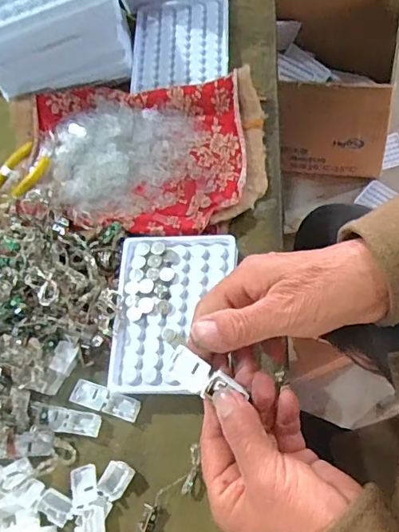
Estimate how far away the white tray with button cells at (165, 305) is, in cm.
38.0
